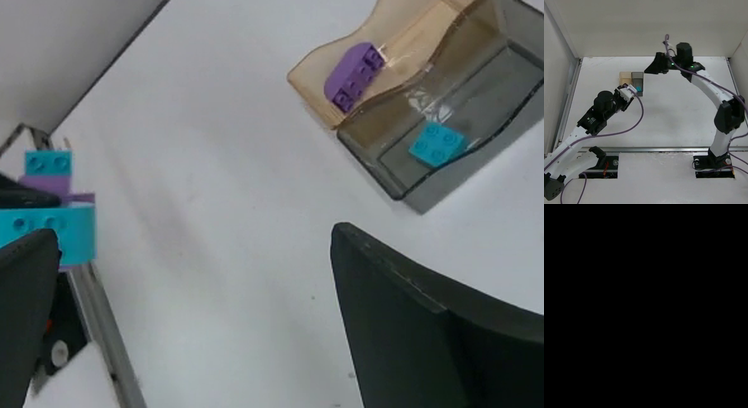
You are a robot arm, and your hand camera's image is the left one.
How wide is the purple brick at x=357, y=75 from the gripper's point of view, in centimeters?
3 centimeters
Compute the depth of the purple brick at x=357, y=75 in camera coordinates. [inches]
18 inches
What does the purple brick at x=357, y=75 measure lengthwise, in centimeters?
6 centimeters
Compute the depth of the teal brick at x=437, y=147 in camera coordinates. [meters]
0.40 meters
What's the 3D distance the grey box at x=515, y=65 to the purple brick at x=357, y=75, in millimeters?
125 millimeters
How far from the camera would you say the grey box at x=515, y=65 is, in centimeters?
40 centimeters
